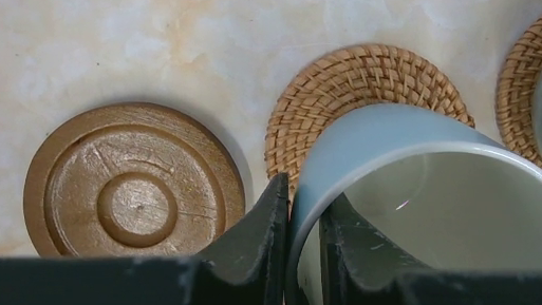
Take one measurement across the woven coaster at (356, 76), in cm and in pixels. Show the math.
Actual size: about 9.4 cm
Opposite edges: (266, 138), (443, 74)
Size in pixels = sqrt((443 - 266)^2 + (138 - 74)^2) = 188 px
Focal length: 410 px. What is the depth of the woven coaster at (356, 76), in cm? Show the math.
Depth = focal length * actual size / size in pixels = 410 * 9.4 / 188 = 20.5 cm
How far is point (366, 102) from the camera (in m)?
0.204
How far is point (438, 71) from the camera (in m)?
0.205
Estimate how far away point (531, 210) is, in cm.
13.0
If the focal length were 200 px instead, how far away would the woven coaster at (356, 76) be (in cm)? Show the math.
Depth = focal length * actual size / size in pixels = 200 * 9.4 / 188 = 10.0 cm
